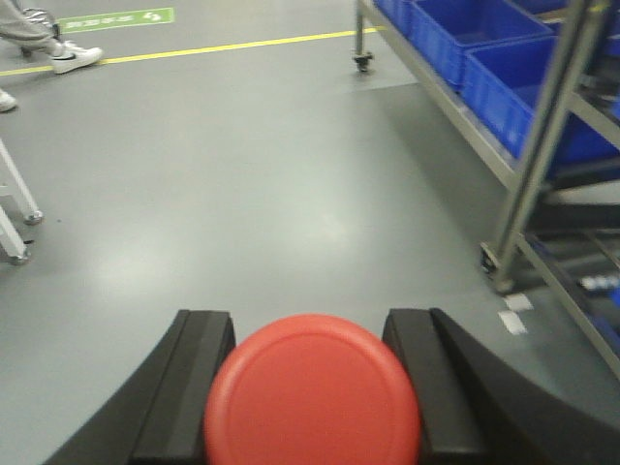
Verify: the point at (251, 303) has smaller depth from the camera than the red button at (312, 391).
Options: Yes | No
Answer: No
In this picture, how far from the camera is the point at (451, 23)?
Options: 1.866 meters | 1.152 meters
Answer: 1.866 meters
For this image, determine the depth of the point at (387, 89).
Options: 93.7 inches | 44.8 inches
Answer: 93.7 inches
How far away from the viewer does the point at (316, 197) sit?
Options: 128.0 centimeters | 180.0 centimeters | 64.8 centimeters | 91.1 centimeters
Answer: 180.0 centimeters
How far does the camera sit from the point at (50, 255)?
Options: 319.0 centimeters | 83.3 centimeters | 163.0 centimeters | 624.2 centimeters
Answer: 163.0 centimeters
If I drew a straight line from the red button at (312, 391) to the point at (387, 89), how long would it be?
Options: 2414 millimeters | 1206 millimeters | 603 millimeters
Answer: 2414 millimeters
